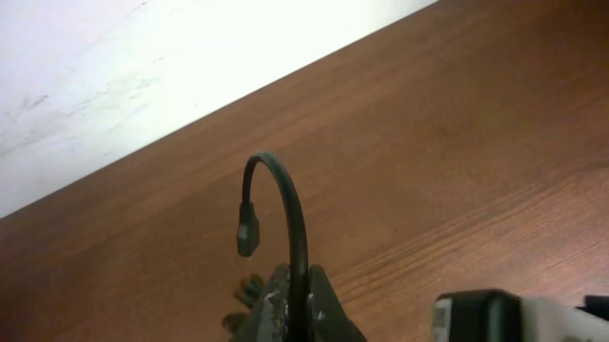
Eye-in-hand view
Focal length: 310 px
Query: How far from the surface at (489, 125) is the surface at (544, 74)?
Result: 142 millimetres.
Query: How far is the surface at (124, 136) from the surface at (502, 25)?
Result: 731 millimetres.
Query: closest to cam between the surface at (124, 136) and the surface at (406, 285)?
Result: The surface at (406, 285).
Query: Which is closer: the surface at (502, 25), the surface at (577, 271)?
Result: The surface at (577, 271).
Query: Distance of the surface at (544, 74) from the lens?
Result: 507 millimetres.
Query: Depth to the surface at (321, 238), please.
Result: 451 millimetres.
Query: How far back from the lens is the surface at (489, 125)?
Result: 483 millimetres.
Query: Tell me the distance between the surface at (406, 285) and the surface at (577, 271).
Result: 203 millimetres.
